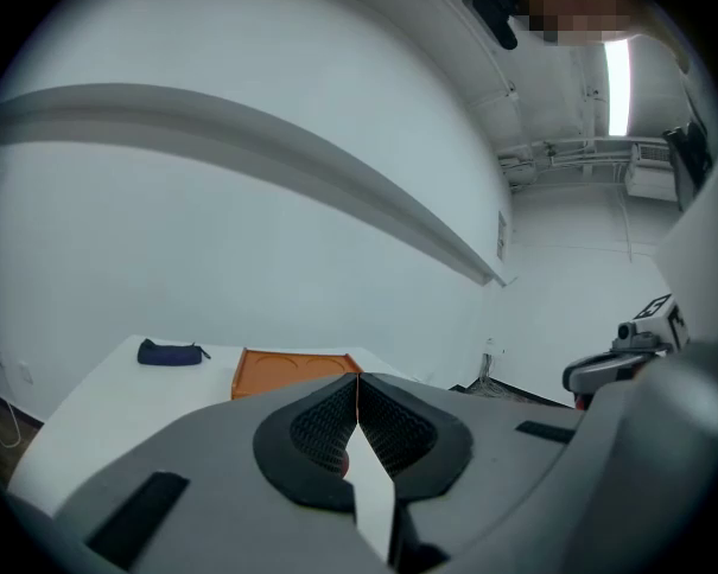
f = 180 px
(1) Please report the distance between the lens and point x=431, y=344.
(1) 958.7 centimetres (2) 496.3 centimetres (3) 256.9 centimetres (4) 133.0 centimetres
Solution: 4
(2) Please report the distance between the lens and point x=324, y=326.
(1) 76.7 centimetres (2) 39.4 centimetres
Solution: 1
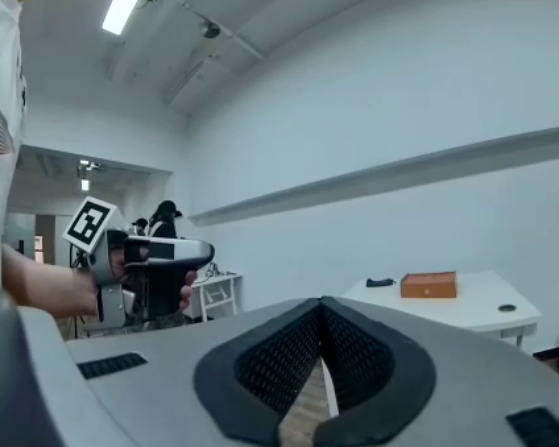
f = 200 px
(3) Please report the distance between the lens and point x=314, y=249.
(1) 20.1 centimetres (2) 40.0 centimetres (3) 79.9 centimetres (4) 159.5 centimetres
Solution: 4
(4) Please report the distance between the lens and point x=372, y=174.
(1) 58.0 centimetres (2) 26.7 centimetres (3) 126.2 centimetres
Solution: 3
